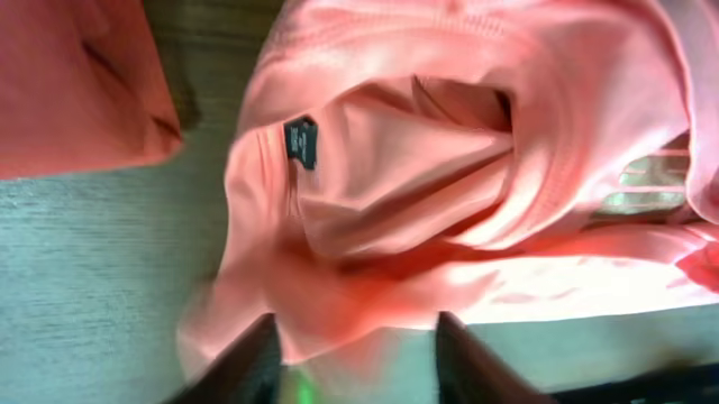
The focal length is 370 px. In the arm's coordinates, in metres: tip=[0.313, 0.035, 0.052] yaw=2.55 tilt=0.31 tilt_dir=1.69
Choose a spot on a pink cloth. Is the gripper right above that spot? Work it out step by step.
Pink cloth: at (438, 219)
Spot straight below the gripper: (330, 205)
Gap right in the picture ≈ 0.039 m
Gap up in the picture ≈ -0.005 m
Picture right, in the arm's axes = (cos(yaw), sin(yaw)) = (cos(2.55), sin(2.55)) = (-0.830, 0.558)
Picture up, in the arm's axes = (-sin(yaw), cos(yaw)) = (-0.558, -0.830)
Move = gap right × picture right + gap up × picture up = 0.039 × (-0.830, 0.558) + (-0.005) × (-0.558, -0.830) = (-0.030, 0.026) m
Target = tip + move = (0.313, 0.035) + (-0.030, 0.026) = (0.283, 0.061) m
Length of the move = √((-0.030)² + 0.026²) = 0.040 m
Lined up (within 0.02 m)? 0.040 ≥ 0.02, so no
